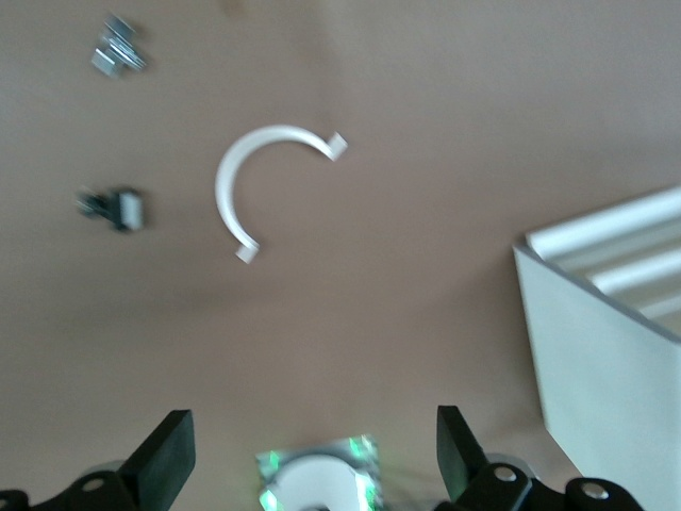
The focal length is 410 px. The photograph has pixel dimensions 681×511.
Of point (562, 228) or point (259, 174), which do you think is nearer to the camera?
point (259, 174)

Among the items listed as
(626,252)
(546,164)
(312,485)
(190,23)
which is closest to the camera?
(190,23)

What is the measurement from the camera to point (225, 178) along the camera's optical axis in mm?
509

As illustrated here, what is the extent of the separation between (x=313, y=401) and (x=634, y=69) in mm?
641

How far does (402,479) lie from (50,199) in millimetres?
692

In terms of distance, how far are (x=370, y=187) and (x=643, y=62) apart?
38.3 cm

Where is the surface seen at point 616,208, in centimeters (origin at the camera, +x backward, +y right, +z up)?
(-57.2, 38.2, 7.3)

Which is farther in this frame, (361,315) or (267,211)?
(361,315)

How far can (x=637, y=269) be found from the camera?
45.7 centimetres

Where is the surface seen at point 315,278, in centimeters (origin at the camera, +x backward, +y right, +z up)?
(-57.6, -3.9, -2.5)

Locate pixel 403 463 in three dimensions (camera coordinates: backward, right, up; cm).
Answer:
(-71.2, 10.4, -35.3)

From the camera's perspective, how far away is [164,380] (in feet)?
1.98

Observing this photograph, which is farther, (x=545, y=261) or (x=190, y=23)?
(x=545, y=261)

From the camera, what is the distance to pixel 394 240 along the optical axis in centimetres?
56.9

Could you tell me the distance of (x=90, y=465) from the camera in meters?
0.64

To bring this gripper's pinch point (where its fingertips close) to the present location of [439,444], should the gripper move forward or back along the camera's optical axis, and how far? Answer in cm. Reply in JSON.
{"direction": "back", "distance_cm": 2.2}

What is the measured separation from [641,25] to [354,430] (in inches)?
27.17

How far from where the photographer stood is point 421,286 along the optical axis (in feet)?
1.97

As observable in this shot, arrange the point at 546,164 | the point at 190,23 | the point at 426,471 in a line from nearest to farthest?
the point at 190,23 → the point at 546,164 → the point at 426,471

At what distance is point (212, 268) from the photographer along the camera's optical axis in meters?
0.56

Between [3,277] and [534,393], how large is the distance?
2.636 feet

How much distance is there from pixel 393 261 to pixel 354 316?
0.10 m

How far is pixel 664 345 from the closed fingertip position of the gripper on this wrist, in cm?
33.2

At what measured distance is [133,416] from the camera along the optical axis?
61.7 centimetres

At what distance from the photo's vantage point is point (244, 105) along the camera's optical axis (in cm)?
49.1

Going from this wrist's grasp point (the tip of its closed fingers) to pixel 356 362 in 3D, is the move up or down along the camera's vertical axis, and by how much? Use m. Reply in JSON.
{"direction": "down", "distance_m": 0.094}

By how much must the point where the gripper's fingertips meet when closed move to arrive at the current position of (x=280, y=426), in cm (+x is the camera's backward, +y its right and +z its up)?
(-49.0, -9.1, -20.2)
